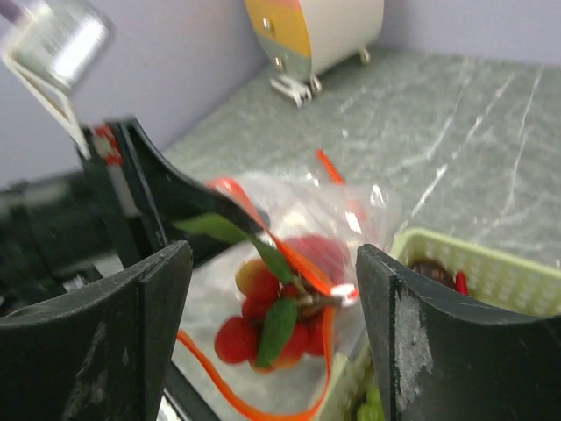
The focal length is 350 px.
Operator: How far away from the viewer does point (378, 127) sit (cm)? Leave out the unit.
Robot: 57.9
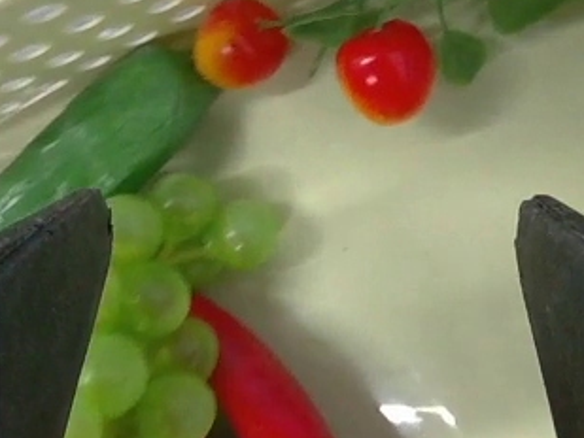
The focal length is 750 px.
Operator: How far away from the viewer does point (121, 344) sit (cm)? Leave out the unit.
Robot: 16.9
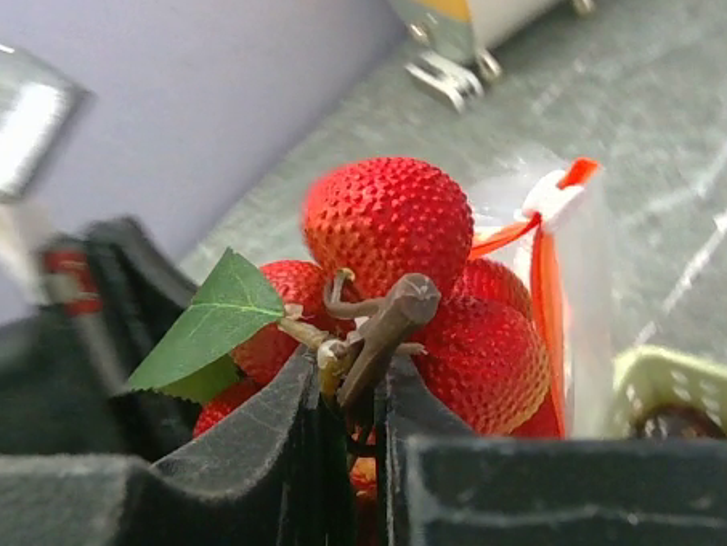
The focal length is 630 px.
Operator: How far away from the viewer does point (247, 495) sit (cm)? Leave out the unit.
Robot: 5.0
